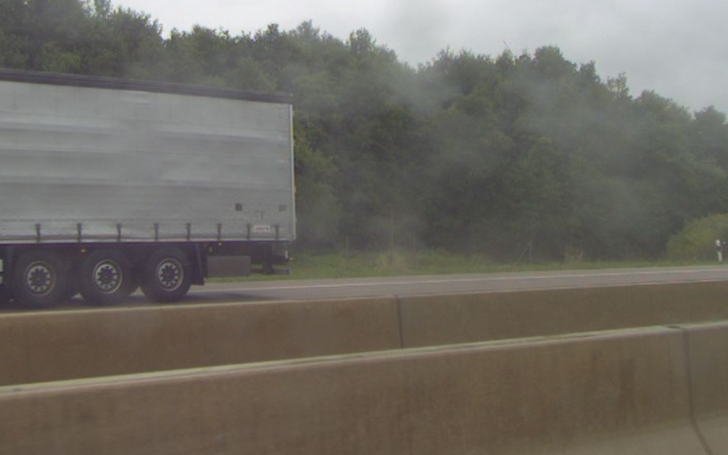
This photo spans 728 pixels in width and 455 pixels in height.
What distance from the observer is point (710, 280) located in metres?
10.0

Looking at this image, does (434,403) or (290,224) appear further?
(290,224)

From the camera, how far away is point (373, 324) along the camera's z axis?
673 cm

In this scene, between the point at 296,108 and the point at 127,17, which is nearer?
the point at 296,108

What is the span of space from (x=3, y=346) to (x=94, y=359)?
23.2 inches

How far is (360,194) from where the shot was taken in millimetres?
18922

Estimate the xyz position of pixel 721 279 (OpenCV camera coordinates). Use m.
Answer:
(3.62, 0.51, 10.07)

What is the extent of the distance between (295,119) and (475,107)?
48.5m

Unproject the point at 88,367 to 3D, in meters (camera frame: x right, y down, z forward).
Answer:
(-1.70, 0.84, 5.29)

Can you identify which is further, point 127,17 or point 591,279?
point 127,17

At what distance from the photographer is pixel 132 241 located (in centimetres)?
1584

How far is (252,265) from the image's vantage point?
17846 millimetres

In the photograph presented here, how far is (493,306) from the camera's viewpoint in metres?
7.70

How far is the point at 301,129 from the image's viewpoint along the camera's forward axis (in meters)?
18.8

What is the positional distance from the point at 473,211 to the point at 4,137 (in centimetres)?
5270

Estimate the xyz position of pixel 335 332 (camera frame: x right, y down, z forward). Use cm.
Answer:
(-23, 74, 655)

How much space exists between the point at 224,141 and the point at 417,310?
10816 millimetres

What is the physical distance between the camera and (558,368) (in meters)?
4.50

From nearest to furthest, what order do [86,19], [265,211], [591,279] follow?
1. [591,279]
2. [265,211]
3. [86,19]

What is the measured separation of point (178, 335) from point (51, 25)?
4790 centimetres

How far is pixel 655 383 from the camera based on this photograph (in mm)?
5051

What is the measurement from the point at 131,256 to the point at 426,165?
53094 millimetres

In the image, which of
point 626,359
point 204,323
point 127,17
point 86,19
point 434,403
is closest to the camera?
point 434,403
